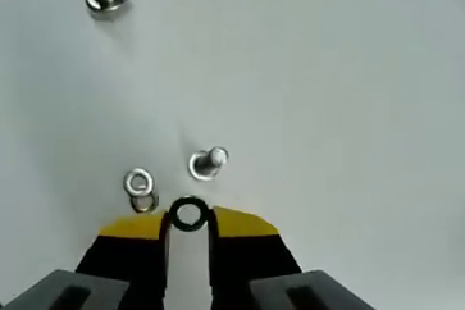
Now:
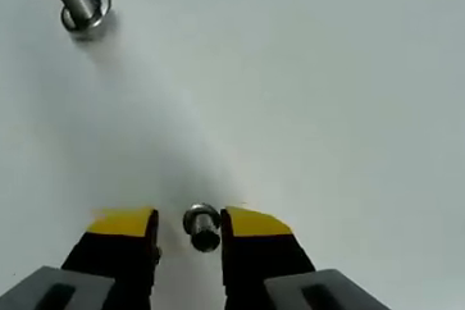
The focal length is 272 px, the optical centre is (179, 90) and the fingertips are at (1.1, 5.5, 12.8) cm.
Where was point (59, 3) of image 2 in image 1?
out of view
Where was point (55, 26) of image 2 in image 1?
[75, 6]
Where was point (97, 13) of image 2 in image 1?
out of view
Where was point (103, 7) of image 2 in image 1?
out of view
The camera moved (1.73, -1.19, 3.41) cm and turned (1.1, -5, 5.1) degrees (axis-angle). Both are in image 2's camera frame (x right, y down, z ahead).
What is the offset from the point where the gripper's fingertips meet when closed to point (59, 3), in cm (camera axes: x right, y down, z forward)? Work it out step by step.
Match in image 1: out of view, so can't triangulate
Depth by eye ≈ 19.1 cm
Right of the camera ≈ -9.4 cm
Down from the camera ≈ -6.9 cm
From the fingertips = (right, down, depth) - fingertips = (-9.4, -6.9, 19.1) - (1.1, 5.5, 12.8) = (-10.5, -12.4, 6.3) cm
Between the fingers? no
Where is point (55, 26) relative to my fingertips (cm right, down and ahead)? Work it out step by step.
Match in image 1: (75, 6)
Lens distortion: noticeable, but triangulation still works here
Without the rotation = (75, 6) rotated by (-1.1, 5, -5.1) degrees = (95, 22)
Disparity in x = 95 - 55 = 40 px
Pixels from centre = 95 - 179 = -84 px
Depth = (focal length × move right - pixels from centre × move ahead) / disparity = (272 × 1.73 - (-84) × 3.41) / 40 = (470.56 - (-286.44)) / 40 = 757 / 40 = 18.9 cm
Right of the camera ≈ -9.5 cm
Down from the camera ≈ -4.9 cm
From the fingertips = (right, down, depth) - fingertips = (-9.5, -4.9, 18.9) - (1.1, 5.5, 12.8) = (-10.6, -10.4, 6.1) cm
Between the fingers? no
